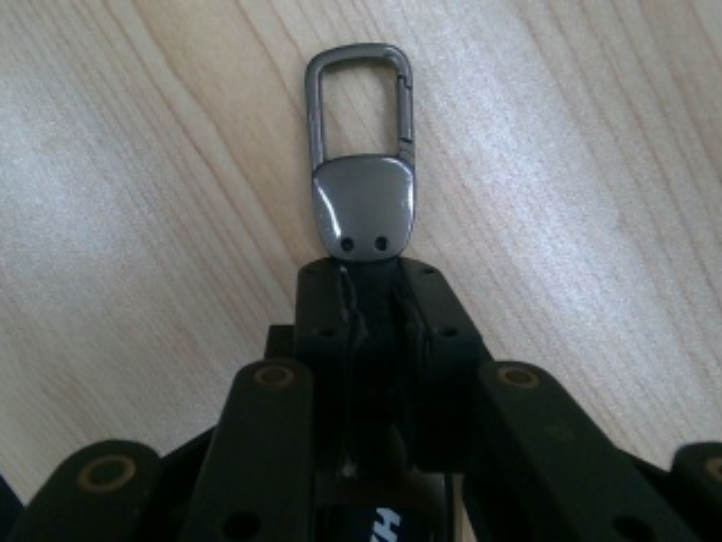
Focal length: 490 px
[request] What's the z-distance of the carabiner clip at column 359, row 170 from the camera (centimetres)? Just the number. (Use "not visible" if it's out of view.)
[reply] 8.8
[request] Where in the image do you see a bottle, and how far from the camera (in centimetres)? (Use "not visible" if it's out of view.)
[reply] not visible
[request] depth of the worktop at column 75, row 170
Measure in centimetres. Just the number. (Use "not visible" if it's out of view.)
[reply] 10.2
